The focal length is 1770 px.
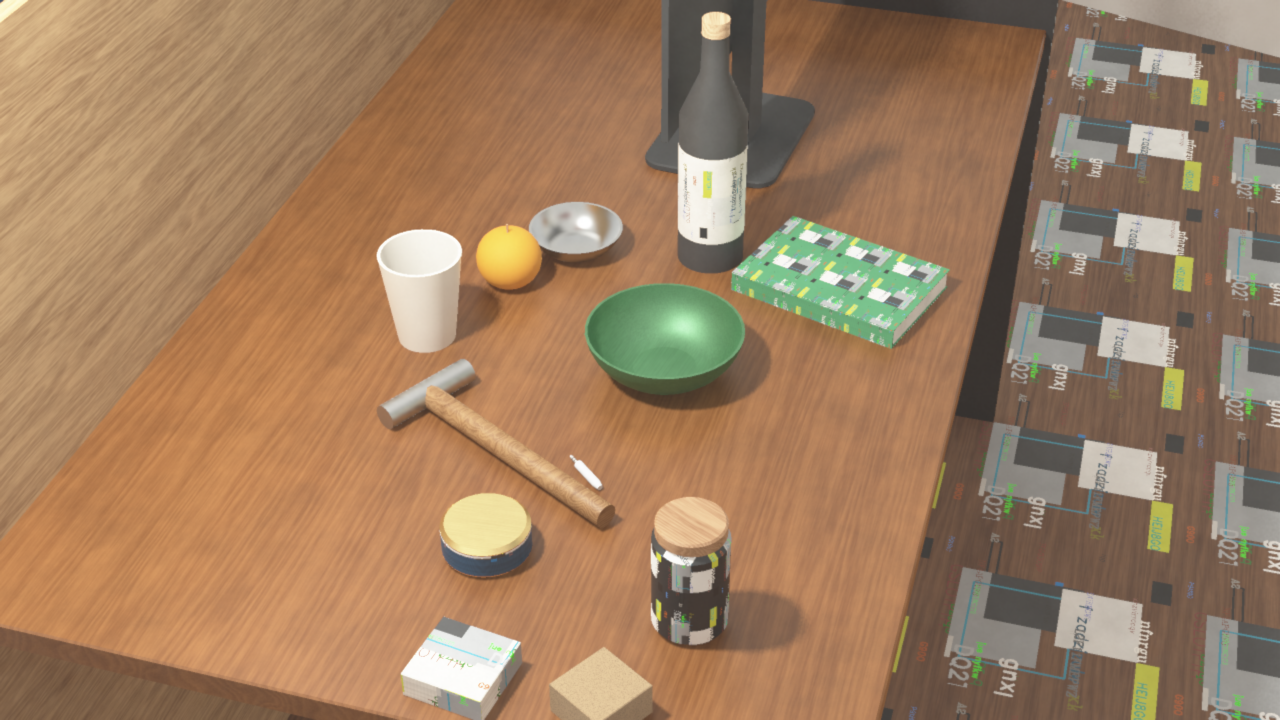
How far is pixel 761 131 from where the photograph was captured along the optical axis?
2.252 m

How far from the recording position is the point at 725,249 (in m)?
2.002

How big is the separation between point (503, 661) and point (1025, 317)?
6.110 feet

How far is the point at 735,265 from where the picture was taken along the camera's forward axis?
2026mm

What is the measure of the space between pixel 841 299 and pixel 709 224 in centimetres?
17.2

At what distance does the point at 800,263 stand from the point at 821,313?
0.083 meters

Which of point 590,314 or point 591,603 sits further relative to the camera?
point 590,314

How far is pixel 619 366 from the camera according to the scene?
187.0cm

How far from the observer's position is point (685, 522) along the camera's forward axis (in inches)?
59.41

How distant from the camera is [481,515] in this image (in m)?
1.646

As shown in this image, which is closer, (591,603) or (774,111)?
(591,603)

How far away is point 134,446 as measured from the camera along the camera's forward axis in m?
1.780

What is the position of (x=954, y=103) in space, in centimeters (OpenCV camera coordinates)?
(41.4, -33.8, 232.7)

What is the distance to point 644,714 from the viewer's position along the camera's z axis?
1.493m

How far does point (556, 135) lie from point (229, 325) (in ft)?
1.752

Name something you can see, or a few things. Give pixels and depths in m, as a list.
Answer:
- jar [690,570]: 1.500 m
- box [601,691]: 1.475 m

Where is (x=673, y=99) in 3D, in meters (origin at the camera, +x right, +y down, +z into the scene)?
(0.037, -0.291, 1.973)

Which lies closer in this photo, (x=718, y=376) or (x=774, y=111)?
(x=718, y=376)
